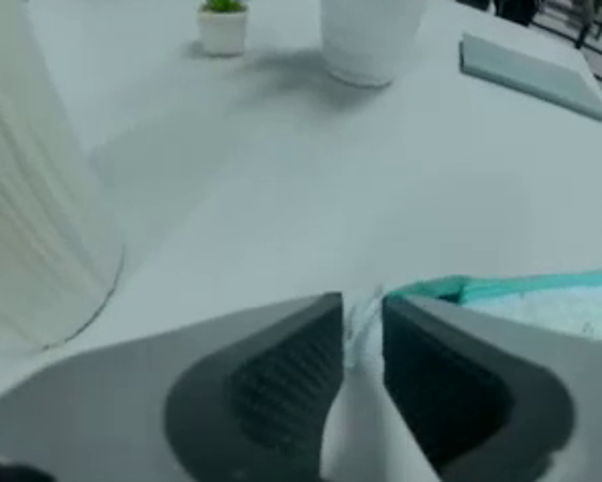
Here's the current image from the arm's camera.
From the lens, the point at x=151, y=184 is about 0.180 meters away.
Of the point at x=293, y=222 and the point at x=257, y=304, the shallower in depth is the point at x=257, y=304.
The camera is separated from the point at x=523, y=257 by 0.156 meters.
